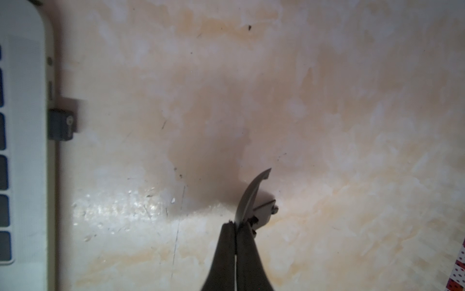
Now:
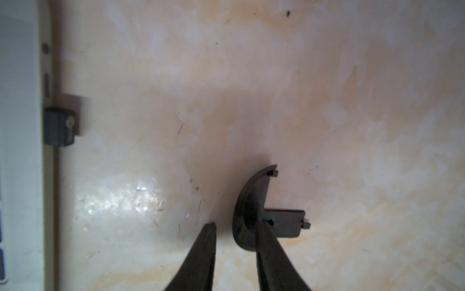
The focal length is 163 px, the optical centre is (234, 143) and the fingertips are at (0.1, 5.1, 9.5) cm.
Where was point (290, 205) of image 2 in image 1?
[263, 188]
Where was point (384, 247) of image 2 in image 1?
[352, 225]
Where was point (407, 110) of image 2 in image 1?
[358, 103]
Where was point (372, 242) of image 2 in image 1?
[341, 220]
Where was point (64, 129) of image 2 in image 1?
[65, 126]
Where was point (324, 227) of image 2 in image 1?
[296, 208]
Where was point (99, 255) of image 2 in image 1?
[96, 238]
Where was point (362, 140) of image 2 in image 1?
[321, 130]
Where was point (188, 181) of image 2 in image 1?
[172, 169]
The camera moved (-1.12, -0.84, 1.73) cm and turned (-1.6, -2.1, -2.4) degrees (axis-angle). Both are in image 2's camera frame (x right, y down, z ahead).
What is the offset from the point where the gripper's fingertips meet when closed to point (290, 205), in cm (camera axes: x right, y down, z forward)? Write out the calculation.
Match in image 1: (263, 188)
Lens distortion: small
With the camera's turn undone = (263, 188) rotated by (1.6, 2.1, 2.4) degrees = (267, 185)
Shift in x = 267 - 290 = -23 px
Pixels from centre = 267 - 234 = 33 px
Depth = (focal length * move right - pixels from centre * move ahead) / shift = (163 * (-1.12) - 33 * 1.73) / (-23) = (-182.56 - 57.09) / (-23) = -239.65 / (-23) = 10.4 cm
Right of the camera ≈ 3.6 cm
Down from the camera ≈ 3.7 cm
Offset = (right, down, depth) - fingertips = (3.6, 3.7, 10.4) - (0.1, 5.1, 9.5) = (3.5, -1.4, 0.9) cm
Between the fingers? maybe
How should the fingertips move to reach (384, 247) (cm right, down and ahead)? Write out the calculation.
Match in image 1: (352, 225)
Lens distortion: small
With the camera's turn undone = (352, 225) rotated by (1.6, 2.1, 2.4) degrees = (356, 227)
Shift in x = 356 - 384 = -28 px
Pixels from centre = 356 - 234 = 122 px
Depth = (focal length * move right - pixels from centre * move ahead) / shift = (163 * (-1.12) - 122 * 1.73) / (-28) = (-182.56 - 211.06) / (-28) = -393.62 / (-28) = 14.1 cm
Right of the camera ≈ 13.0 cm
Down from the camera ≈ 8.5 cm
Offset = (right, down, depth) - fingertips = (13.0, 8.5, 14.1) - (0.1, 5.1, 9.5) = (12.9, 3.4, 4.6) cm
Between the fingers? no
